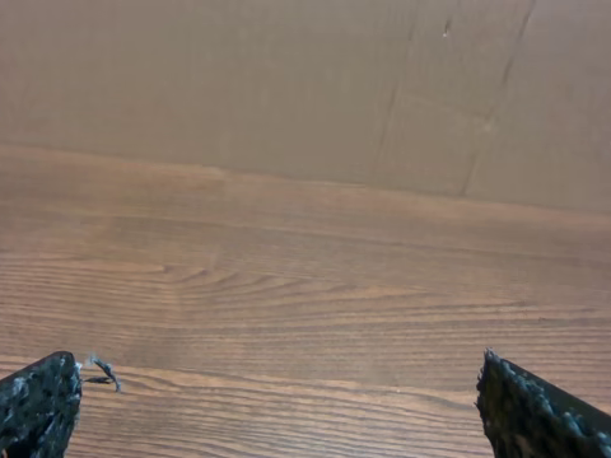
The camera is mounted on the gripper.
<question>Give me the depth of the surface at [607, 159].</question>
<answer>64.3cm</answer>
<question>Is the camera closer to the surface at [494, 110] than to the surface at [332, 284]? Return a boolean.</question>
<answer>False</answer>
<question>distance from camera to the surface at [453, 242]?</question>
<answer>52.1cm</answer>
<question>closer to camera: the surface at [139, 333] or the surface at [463, 222]?</question>
<answer>The surface at [139, 333]</answer>
